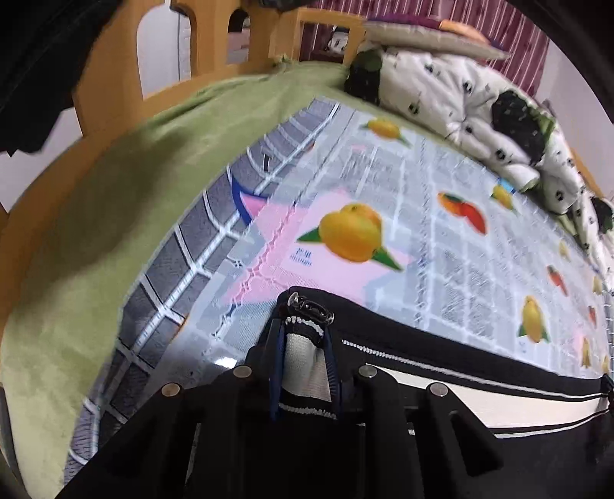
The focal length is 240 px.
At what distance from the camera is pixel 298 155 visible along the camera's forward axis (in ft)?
0.805

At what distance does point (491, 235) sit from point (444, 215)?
0.083 meters

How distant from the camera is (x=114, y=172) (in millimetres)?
185

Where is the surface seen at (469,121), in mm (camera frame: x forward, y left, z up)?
(345, -363, 318)

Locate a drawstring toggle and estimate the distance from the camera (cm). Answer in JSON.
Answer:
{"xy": [310, 305], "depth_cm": 13.2}

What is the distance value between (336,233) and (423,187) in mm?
150

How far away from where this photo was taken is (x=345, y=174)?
23.7 centimetres

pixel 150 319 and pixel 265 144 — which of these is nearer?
pixel 150 319

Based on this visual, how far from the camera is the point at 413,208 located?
8.73 inches

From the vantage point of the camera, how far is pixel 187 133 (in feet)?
0.825

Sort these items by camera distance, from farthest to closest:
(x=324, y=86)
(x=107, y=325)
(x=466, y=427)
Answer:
(x=324, y=86), (x=107, y=325), (x=466, y=427)

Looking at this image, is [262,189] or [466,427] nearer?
[466,427]

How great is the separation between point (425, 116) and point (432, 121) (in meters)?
0.018

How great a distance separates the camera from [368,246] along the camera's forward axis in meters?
0.185

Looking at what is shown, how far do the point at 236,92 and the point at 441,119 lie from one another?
0.421 meters

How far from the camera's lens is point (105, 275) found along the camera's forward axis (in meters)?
0.132

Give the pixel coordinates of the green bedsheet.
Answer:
(96,230)

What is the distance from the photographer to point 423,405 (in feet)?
0.202

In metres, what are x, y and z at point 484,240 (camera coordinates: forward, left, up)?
(0.219, -0.215, 0.030)
